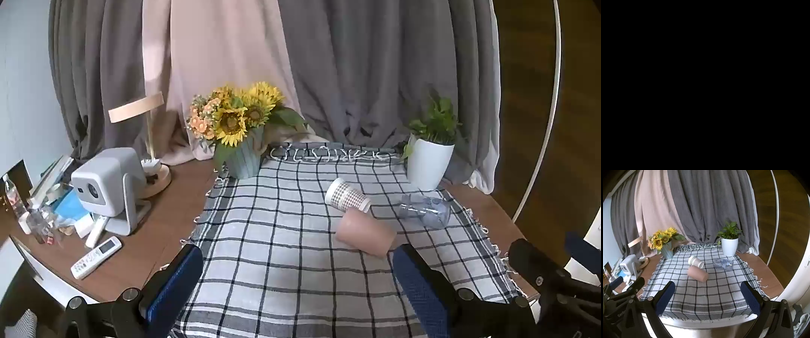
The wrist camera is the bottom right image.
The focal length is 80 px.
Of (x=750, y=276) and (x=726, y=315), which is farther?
(x=750, y=276)

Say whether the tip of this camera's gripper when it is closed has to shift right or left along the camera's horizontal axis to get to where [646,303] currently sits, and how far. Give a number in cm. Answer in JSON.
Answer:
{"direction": "left", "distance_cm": 6.2}

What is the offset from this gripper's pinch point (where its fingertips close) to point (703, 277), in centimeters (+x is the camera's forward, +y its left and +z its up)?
(27.4, 2.4, -5.8)

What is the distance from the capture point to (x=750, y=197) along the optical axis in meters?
0.423

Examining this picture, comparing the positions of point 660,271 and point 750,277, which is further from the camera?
point 660,271

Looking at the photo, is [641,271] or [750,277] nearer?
[750,277]

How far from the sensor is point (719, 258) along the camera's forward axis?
0.620m

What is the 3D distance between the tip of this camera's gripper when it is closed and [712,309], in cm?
24.8

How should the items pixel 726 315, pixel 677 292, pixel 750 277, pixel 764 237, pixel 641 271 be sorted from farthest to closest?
1. pixel 641 271
2. pixel 764 237
3. pixel 750 277
4. pixel 677 292
5. pixel 726 315

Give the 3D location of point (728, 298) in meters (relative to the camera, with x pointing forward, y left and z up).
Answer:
(0.334, -0.099, -0.186)

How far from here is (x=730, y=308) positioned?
11.32 inches

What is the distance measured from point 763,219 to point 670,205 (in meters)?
0.802

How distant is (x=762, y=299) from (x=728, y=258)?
0.563 meters

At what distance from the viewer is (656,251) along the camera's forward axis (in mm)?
792

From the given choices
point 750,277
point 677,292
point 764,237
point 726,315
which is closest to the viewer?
point 726,315

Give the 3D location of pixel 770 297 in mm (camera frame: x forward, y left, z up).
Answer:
(284, -330, -207)

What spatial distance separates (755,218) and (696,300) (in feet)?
2.353

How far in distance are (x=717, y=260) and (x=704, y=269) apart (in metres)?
0.107

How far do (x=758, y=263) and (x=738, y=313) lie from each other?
400 mm

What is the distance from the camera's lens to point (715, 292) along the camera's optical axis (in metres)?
0.371

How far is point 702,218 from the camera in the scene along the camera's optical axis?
2.065 feet

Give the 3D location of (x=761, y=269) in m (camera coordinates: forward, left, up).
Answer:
(0.471, -0.381, -0.076)

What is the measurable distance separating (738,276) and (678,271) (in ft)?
1.302

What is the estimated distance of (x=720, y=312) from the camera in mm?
284

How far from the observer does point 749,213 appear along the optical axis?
1.548 feet

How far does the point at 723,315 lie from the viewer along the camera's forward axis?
30.1 cm

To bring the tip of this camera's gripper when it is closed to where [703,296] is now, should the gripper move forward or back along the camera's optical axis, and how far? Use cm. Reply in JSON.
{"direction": "forward", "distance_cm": 22.7}
